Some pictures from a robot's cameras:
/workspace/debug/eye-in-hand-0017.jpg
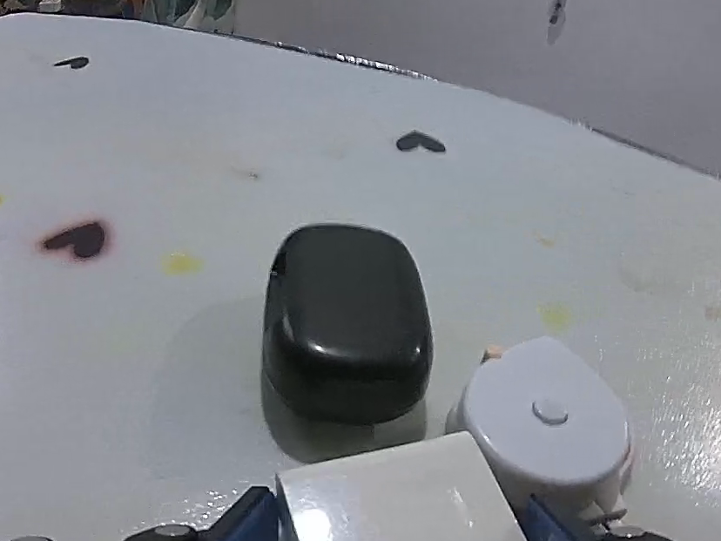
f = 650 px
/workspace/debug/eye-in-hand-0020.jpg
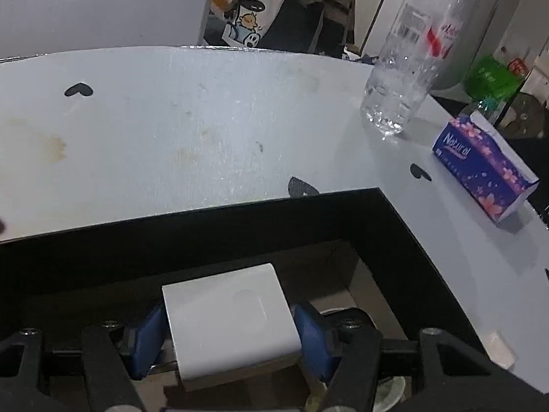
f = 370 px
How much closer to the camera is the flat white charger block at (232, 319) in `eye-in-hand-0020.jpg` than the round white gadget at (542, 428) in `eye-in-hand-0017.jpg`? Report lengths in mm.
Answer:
54 mm
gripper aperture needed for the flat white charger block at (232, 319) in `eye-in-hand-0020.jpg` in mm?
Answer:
43 mm
